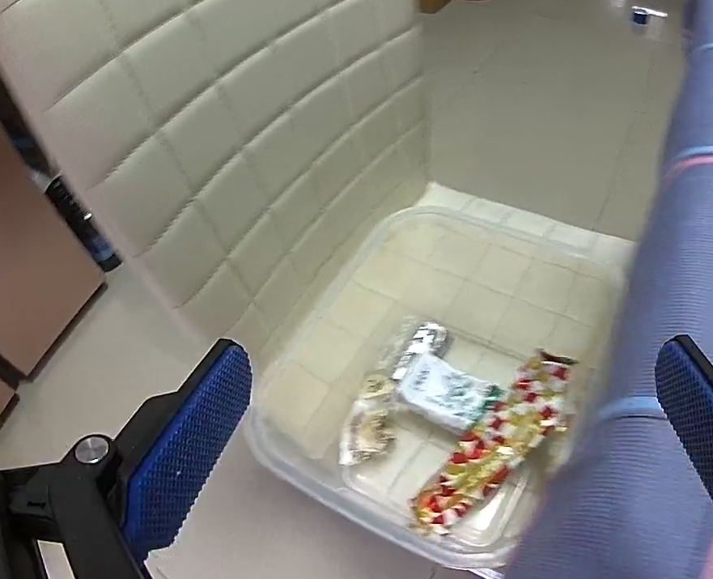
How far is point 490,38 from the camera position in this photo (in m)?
1.77

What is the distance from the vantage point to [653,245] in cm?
23.4

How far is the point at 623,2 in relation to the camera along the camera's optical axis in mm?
1840

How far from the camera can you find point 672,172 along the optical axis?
25.3 cm

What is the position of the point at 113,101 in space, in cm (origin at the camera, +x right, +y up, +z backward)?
(-16.3, 11.2, -28.1)

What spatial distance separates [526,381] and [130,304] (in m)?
1.17

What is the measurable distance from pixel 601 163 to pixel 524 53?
67.5cm

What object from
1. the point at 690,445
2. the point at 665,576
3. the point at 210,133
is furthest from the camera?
the point at 210,133

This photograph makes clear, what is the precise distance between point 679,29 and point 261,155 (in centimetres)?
218.5

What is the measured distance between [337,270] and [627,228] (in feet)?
2.99

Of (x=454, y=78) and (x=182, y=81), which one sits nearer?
(x=182, y=81)

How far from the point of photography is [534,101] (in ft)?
4.89

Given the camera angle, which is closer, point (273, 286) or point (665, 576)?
point (665, 576)

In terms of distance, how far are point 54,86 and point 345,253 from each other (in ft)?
1.27

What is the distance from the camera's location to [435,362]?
46.9cm

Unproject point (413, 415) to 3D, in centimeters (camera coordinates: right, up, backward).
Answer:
(5.4, -12.9, -49.6)

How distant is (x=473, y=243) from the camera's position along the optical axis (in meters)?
0.45

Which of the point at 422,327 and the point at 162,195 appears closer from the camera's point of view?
the point at 162,195

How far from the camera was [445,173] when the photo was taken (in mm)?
1373

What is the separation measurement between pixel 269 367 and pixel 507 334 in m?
0.26

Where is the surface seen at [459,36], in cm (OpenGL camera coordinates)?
(39.6, 102.9, -181.8)

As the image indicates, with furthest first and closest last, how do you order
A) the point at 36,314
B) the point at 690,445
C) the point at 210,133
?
the point at 36,314 > the point at 210,133 > the point at 690,445

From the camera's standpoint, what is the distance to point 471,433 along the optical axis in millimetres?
433
